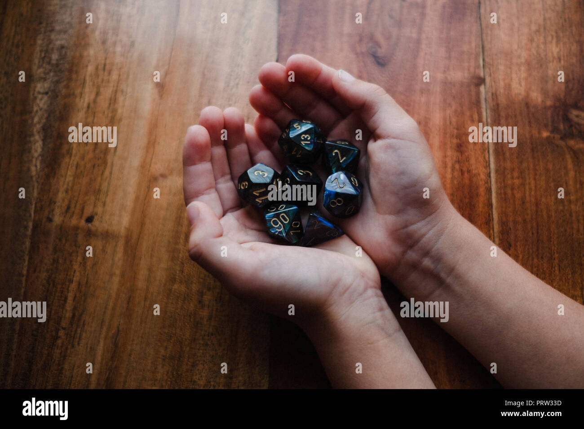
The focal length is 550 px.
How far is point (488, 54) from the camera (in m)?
0.302
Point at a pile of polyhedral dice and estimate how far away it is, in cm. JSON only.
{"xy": [301, 174], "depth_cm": 26.4}
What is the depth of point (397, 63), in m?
0.298
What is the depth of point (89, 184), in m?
0.285
